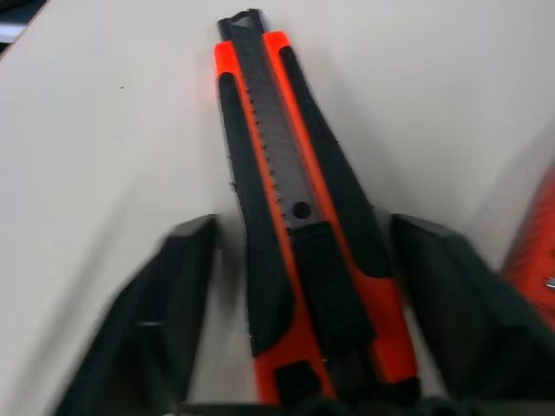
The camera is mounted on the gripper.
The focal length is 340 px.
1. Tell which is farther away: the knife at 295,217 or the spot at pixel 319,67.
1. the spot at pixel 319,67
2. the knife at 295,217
1. the spot at pixel 319,67
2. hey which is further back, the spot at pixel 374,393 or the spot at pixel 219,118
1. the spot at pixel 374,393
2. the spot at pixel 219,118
2. the spot at pixel 219,118
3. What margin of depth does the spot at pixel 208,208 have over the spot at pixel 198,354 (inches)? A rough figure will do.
1 inch
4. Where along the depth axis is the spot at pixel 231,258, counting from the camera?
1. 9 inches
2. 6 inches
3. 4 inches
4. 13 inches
3. 4 inches
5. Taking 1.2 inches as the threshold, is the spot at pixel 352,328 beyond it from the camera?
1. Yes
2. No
1. Yes
